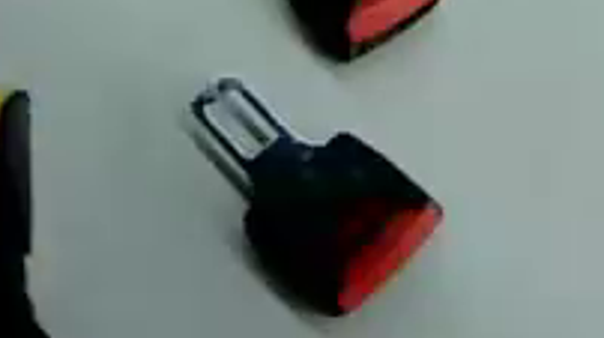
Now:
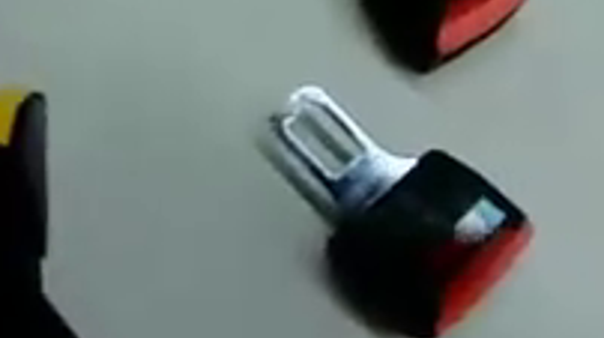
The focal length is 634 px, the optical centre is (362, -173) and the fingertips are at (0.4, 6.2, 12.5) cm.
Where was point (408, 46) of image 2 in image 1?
[327, 36]
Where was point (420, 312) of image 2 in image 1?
[331, 289]
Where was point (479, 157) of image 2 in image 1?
[386, 140]
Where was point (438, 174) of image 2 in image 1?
[345, 156]
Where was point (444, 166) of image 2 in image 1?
[351, 148]
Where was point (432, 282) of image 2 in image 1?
[340, 261]
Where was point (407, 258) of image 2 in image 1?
[318, 236]
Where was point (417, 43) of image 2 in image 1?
[334, 32]
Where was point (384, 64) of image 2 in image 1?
[307, 54]
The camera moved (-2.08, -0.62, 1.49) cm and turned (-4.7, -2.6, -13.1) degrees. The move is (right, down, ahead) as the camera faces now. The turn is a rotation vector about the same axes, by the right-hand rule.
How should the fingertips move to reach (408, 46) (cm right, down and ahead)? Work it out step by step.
Match in image 1: (327, 36)
Lens distortion: too large to triangulate
Depth ≈ 21.6 cm
Right of the camera ≈ 1.6 cm
Down from the camera ≈ 7.8 cm
Offset = (right, down, depth) − fingertips = (1.6, 7.8, 21.6) − (0.4, 6.2, 12.5) = (1.2, 1.6, 9.1) cm
If I closed now, would that point be between the fingertips? no
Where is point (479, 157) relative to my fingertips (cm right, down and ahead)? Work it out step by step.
Match in image 1: (386, 140)
Lens distortion: too large to triangulate
Depth ≈ 19.8 cm
Right of the camera ≈ 4.1 cm
Down from the camera ≈ 11.6 cm
Offset = (right, down, depth) − fingertips = (4.1, 11.6, 19.8) − (0.4, 6.2, 12.5) = (3.7, 5.4, 7.3) cm
If I closed now, would that point be between the fingertips? no
